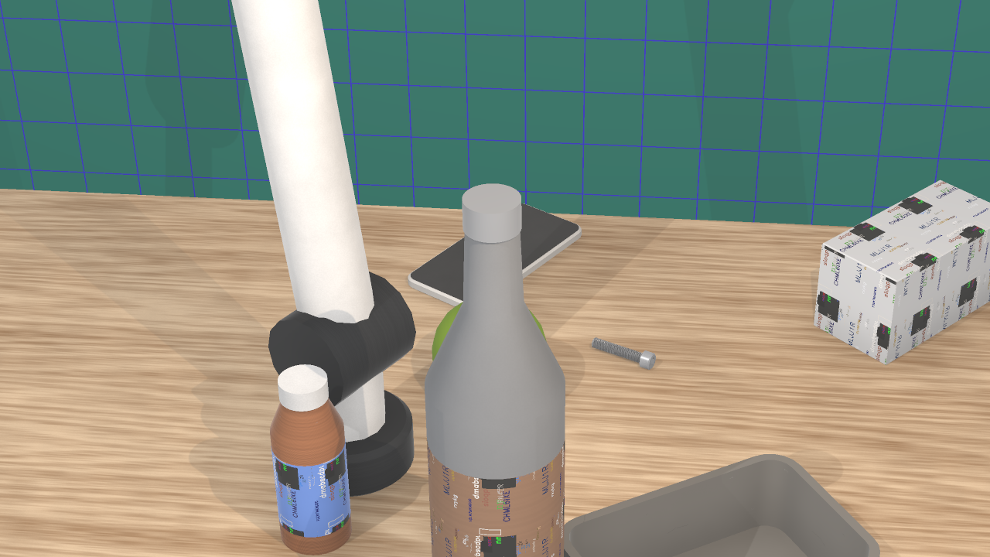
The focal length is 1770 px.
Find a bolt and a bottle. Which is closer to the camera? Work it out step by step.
Bolt: at (626, 353), depth ≈ 127.8 cm
Bottle: at (495, 404), depth ≈ 91.9 cm
Depths: 91.9 < 127.8
Closer: bottle
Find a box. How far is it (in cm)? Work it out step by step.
Location: (906, 272)
Edge pixels: (875, 215), (938, 332)
Apparent size = √((938 − 875)² + (332 − 215)²) = 133 px
Actual size ≈ 9.7 cm
Depth = focal length × actual size / apparent size = 1770 × 9.7 / 133 = 129.1 cm
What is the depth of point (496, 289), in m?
0.90
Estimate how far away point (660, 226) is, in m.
1.44
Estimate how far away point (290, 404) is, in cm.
106.1
